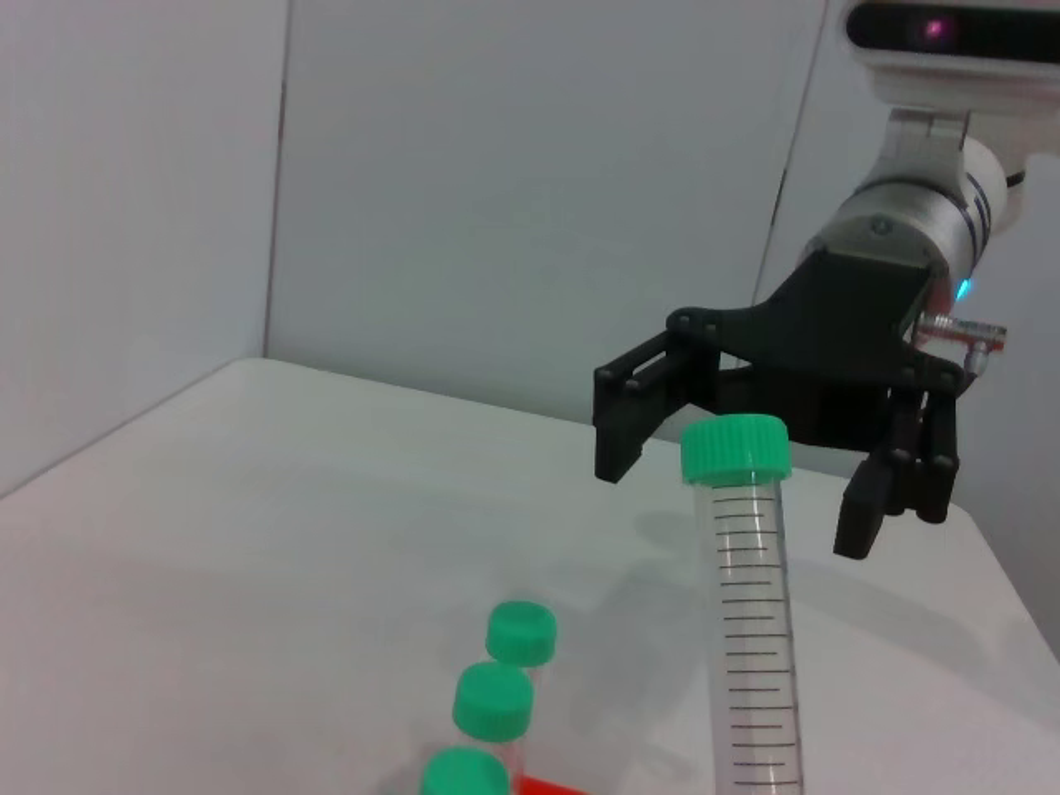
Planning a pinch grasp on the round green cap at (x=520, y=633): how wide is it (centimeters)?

About 2.1cm across.

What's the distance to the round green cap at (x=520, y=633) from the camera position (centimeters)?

The round green cap at (x=520, y=633) sits about 29.3cm away.

